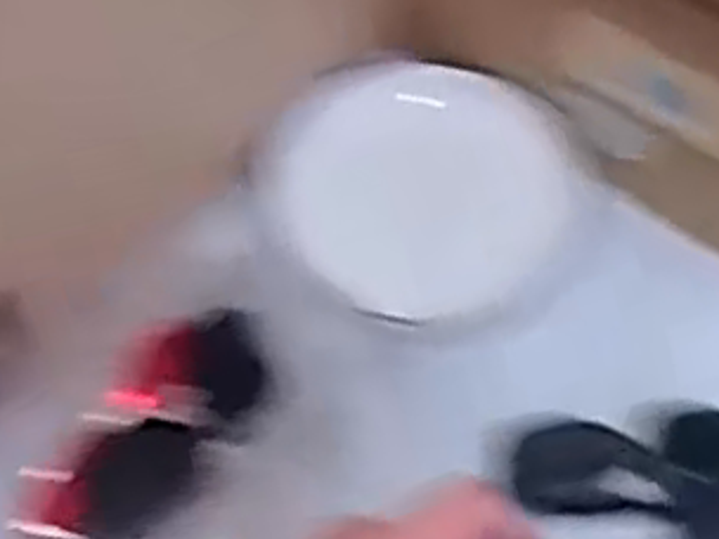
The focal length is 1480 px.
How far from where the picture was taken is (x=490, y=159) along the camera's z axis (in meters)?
0.820

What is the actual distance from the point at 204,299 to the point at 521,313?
0.166 meters

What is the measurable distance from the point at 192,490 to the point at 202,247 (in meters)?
0.116

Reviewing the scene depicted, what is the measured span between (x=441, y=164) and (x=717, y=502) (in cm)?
23.5

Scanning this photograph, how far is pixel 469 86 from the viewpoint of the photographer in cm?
84.7

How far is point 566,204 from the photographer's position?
808mm

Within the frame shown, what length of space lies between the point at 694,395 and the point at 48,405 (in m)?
0.325

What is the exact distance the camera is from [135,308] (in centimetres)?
71.9

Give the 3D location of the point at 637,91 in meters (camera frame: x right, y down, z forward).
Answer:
(0.141, -0.091, 0.747)

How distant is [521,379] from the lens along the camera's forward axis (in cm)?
75.3

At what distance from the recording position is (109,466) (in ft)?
2.298

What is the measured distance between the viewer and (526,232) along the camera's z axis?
0.793 meters

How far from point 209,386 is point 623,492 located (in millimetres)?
213

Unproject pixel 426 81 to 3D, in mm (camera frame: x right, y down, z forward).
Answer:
(39, -108, 846)

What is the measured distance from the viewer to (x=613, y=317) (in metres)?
0.769

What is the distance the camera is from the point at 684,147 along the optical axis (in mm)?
760

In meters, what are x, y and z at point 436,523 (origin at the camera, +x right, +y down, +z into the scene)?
(0.023, 0.077, 0.446)

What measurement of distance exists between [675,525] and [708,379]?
0.080 meters
